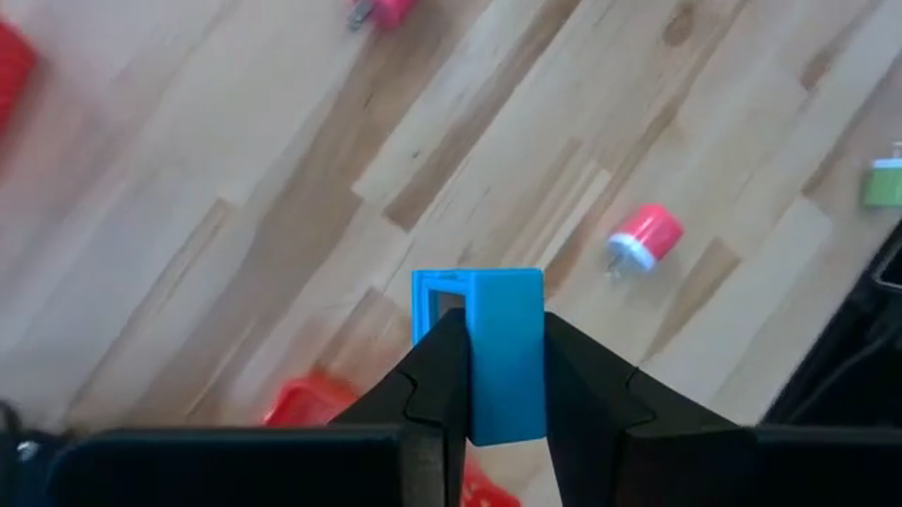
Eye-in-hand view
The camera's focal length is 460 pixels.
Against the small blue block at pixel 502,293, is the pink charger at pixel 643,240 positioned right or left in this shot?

right

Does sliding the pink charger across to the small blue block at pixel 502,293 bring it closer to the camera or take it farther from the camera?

closer

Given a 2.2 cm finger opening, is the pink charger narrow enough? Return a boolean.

false

